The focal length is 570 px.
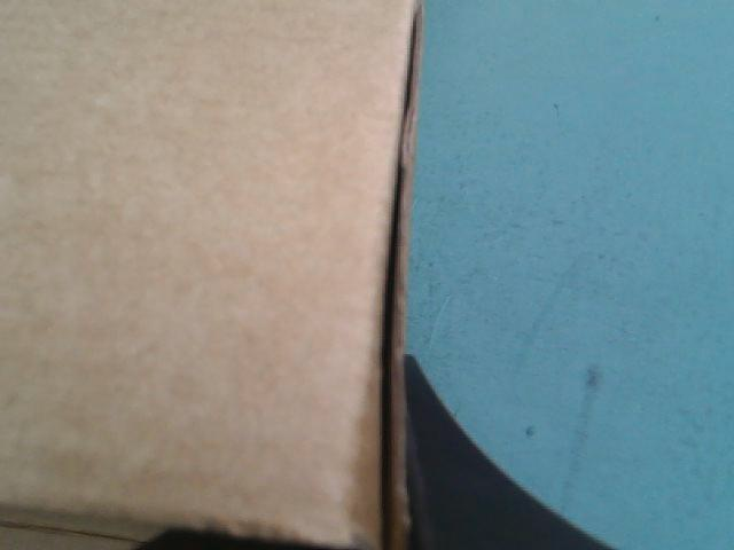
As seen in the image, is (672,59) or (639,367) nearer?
(639,367)

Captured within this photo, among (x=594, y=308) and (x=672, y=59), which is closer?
(x=594, y=308)

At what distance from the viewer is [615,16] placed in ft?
1.064

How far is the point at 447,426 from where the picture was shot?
9.0 cm

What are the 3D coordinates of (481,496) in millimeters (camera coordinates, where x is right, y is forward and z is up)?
(14, 71, -31)

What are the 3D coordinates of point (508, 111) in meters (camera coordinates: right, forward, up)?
(0.076, 0.304, 0.073)

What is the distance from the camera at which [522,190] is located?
0.941ft

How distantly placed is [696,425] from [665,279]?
0.216 feet

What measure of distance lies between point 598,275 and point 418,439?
21.1 cm

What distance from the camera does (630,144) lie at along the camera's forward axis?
0.295m

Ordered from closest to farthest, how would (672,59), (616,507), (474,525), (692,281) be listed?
(474,525) < (616,507) < (692,281) < (672,59)

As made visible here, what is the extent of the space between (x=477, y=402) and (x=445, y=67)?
0.181m

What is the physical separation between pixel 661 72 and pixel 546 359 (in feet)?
0.572

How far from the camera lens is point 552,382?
0.252 m

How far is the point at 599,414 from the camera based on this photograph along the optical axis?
0.808 ft

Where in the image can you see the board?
(194, 251)

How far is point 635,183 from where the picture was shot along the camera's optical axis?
28.7 cm

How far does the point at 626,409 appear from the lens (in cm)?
24.7
